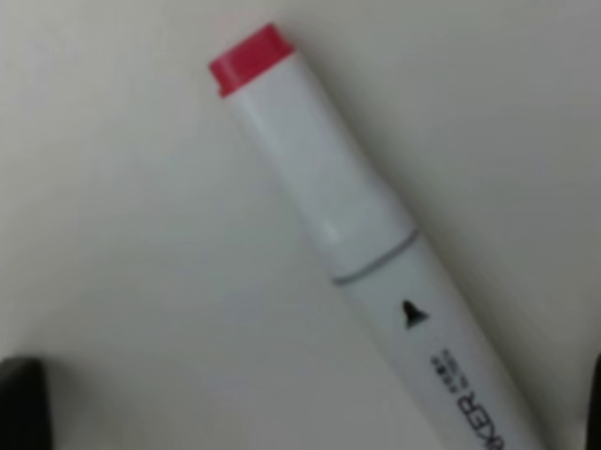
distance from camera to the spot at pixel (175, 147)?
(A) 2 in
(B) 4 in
B
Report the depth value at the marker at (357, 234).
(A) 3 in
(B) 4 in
B
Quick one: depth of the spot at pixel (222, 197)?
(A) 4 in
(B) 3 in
A
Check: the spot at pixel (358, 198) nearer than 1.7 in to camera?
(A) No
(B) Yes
A
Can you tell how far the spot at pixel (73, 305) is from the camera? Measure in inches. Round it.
5 in
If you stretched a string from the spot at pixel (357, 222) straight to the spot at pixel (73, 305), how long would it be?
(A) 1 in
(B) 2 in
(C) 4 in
B
